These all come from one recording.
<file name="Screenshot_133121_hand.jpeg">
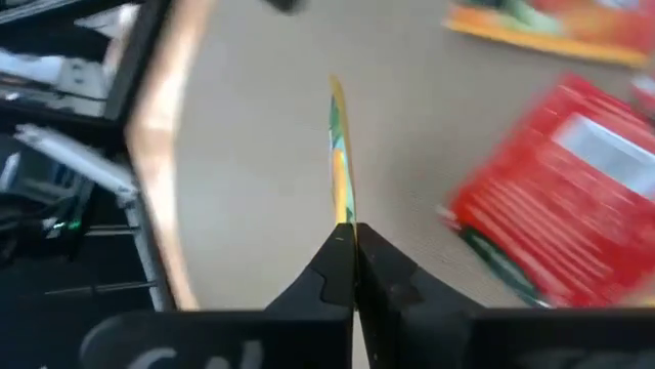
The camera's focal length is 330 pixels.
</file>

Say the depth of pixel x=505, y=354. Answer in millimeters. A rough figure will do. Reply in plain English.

From the look of it, pixel x=505, y=354 is 37 mm from the camera.

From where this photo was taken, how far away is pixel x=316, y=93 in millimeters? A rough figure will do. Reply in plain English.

The z-distance from the camera to pixel x=316, y=93 is 221 mm.

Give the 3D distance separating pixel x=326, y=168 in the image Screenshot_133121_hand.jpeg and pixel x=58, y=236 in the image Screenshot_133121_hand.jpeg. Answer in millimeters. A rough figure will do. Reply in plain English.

As the crow flies, pixel x=326, y=168 in the image Screenshot_133121_hand.jpeg to pixel x=58, y=236 in the image Screenshot_133121_hand.jpeg is 594 mm.

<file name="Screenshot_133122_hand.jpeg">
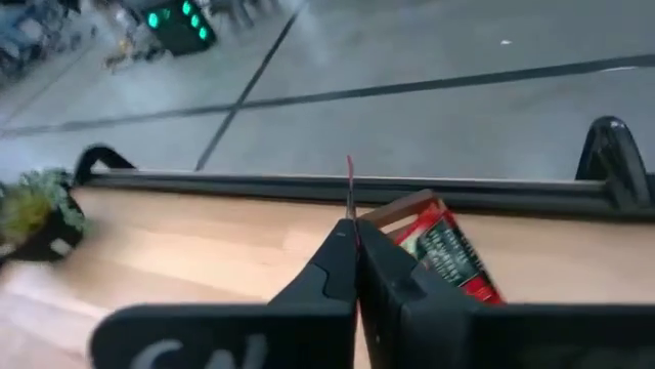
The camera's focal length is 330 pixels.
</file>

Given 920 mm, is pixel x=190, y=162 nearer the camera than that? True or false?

False.

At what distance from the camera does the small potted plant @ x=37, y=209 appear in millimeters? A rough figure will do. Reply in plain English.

Looking through the camera, the small potted plant @ x=37, y=209 is about 390 mm away.

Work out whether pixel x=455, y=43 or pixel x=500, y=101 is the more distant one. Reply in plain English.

Between pixel x=455, y=43 and pixel x=500, y=101, the greater distance from the camera belongs to pixel x=455, y=43.

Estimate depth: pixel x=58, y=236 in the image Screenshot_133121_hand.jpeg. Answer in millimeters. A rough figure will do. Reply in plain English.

The camera sees pixel x=58, y=236 in the image Screenshot_133121_hand.jpeg at a depth of 570 mm.

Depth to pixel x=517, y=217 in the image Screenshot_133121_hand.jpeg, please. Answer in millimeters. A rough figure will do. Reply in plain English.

From where the picture was taken, pixel x=517, y=217 in the image Screenshot_133121_hand.jpeg is about 130 mm away.

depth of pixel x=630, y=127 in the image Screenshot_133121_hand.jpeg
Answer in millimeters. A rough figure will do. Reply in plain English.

Pixel x=630, y=127 in the image Screenshot_133121_hand.jpeg has a depth from the camera of 110 mm.

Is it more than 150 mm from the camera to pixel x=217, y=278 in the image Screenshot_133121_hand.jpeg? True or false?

True.

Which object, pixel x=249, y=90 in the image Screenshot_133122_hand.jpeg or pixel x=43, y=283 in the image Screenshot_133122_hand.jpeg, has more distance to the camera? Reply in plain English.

Seen from the camera, of pixel x=249, y=90 in the image Screenshot_133122_hand.jpeg and pixel x=43, y=283 in the image Screenshot_133122_hand.jpeg the further one is pixel x=249, y=90 in the image Screenshot_133122_hand.jpeg.

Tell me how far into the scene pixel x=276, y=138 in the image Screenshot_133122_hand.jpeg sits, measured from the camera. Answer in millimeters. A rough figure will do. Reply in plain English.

From where the picture was taken, pixel x=276, y=138 in the image Screenshot_133122_hand.jpeg is about 1966 mm away.

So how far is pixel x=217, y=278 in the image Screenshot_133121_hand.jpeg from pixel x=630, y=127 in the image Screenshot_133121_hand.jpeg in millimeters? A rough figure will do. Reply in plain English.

In the real scene, pixel x=217, y=278 in the image Screenshot_133121_hand.jpeg and pixel x=630, y=127 in the image Screenshot_133121_hand.jpeg are separated by 279 mm, point to point.

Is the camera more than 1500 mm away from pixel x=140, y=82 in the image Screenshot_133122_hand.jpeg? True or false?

True.

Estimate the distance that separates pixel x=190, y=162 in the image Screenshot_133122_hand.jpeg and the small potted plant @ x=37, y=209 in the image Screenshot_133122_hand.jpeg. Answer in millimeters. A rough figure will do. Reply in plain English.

As the crow flies, pixel x=190, y=162 in the image Screenshot_133122_hand.jpeg to the small potted plant @ x=37, y=209 in the image Screenshot_133122_hand.jpeg is 1858 mm.

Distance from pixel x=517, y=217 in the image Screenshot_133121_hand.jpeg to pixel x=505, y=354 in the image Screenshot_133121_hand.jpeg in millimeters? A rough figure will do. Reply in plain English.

Going straight from pixel x=505, y=354 in the image Screenshot_133121_hand.jpeg to pixel x=517, y=217 in the image Screenshot_133121_hand.jpeg covers 108 mm.

